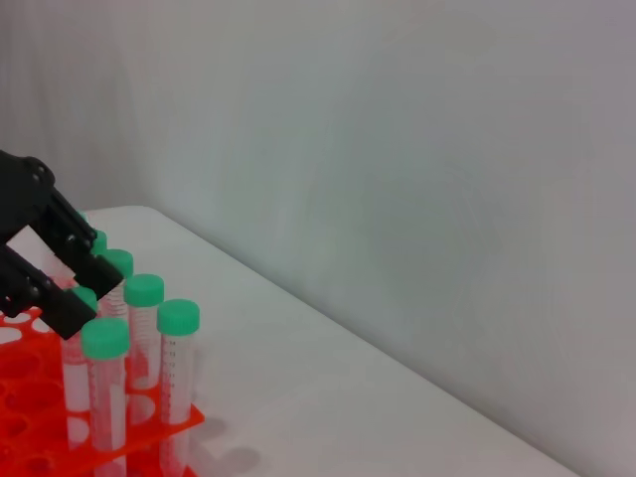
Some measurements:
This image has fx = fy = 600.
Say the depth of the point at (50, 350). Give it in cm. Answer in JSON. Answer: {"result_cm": 36.2}
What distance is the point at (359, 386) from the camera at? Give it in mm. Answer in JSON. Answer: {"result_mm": 424}
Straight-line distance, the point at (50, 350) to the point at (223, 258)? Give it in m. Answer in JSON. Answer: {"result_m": 0.254}
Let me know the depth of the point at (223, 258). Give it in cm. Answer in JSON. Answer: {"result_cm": 60.4}
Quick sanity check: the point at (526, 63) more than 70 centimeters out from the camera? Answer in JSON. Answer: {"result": false}
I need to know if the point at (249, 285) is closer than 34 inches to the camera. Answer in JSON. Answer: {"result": true}
